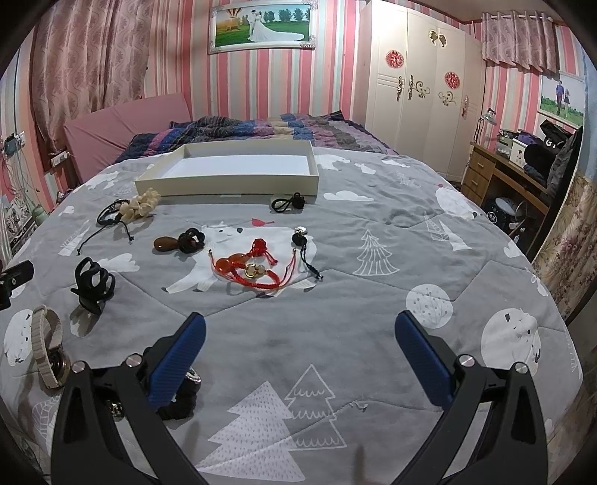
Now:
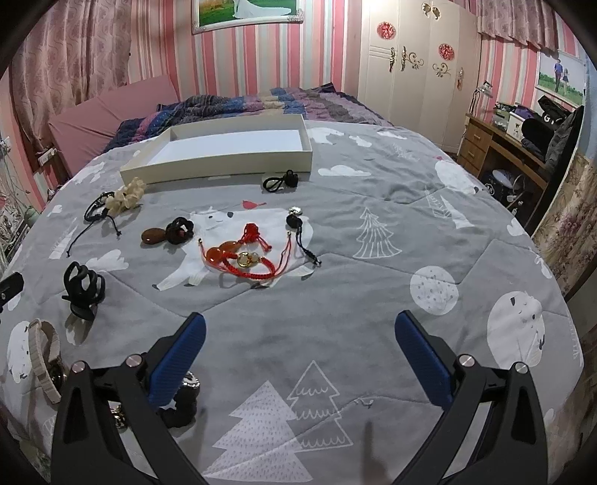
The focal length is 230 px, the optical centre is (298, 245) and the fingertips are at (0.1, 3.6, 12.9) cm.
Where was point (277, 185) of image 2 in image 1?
[285, 206]
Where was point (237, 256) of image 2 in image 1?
[245, 266]
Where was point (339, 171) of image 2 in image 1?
[343, 195]
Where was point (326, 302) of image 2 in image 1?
[326, 312]
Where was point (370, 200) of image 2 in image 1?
[371, 223]
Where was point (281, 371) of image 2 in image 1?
[280, 372]
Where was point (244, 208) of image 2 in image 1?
[253, 225]
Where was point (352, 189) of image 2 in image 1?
[355, 212]
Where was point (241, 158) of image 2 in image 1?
[251, 178]
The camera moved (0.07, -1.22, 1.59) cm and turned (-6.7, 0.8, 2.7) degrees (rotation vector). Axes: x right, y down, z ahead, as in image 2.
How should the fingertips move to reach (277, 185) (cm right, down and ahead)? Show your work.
Match in image 1: (285, 206)
Lens distortion: small
With the camera's turn undone = (285, 206) rotated by (6.7, -0.8, -2.7) degrees = (279, 178)
Parallax in y = 178 - 185 = -7 px, too small to triangulate
Depth by eye: about 30.1 cm
Right of the camera: about -2.8 cm
Down from the camera: about -8.1 cm
From the fingertips = (right, down, depth) - fingertips = (-2.8, -8.1, 30.1) - (0.1, 3.6, 12.9) = (-2.9, -11.7, 17.2) cm
Between the fingers? no
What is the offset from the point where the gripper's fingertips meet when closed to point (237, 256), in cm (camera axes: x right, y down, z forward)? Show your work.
Match in image 1: (245, 266)
Lens distortion: small
With the camera's turn undone = (245, 266) rotated by (6.7, -0.8, -2.7) degrees = (242, 242)
Parallax in y = 242 - 256 = -14 px
Pixels from centre = 242 - 245 = -3 px
Depth = (focal length * move down - pixels from centre * move ahead) / parallax = (230 * (-1.22) - (-3) * 1.59) / (-14) = (-280.6 - (-4.77)) / (-14) = -275.83 / (-14) = 19.7 cm
Right of the camera: about -5.4 cm
Down from the camera: about 1.0 cm
From the fingertips = (right, down, depth) - fingertips = (-5.4, 1.0, 19.7) - (0.1, 3.6, 12.9) = (-5.5, -2.6, 6.8) cm
Between the fingers? no
